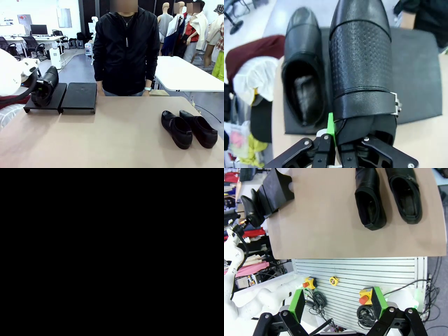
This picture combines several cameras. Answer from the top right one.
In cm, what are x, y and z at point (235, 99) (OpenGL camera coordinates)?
(-110.6, -15.0, -108.4)

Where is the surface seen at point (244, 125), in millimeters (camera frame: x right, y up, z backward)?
(-920, -394, -986)

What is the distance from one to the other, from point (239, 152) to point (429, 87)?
1.530 m

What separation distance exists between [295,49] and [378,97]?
0.543ft

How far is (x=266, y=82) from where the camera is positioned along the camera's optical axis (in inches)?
29.56

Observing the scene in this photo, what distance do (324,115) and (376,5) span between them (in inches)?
9.01

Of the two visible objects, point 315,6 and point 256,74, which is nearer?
point 256,74

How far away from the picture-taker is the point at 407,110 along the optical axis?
0.277 meters

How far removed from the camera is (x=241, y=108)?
1.101 metres

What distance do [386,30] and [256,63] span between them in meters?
0.728

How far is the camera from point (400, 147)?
309 millimetres

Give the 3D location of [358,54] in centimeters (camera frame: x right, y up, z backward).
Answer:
(1.9, 2.8, -10.9)

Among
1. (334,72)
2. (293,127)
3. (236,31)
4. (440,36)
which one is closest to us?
(334,72)

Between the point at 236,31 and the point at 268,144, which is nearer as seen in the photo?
the point at 268,144

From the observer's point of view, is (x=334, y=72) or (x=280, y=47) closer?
(x=334, y=72)

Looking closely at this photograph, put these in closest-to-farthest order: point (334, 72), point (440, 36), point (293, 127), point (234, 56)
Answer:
point (334, 72) < point (293, 127) < point (440, 36) < point (234, 56)

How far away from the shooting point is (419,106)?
279mm

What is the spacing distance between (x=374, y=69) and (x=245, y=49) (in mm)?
766

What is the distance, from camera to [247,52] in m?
0.585

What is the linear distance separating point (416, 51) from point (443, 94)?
23.3 centimetres

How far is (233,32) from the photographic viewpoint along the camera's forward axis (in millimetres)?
1692

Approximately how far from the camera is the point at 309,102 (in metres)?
0.252

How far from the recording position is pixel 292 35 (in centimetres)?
23.5
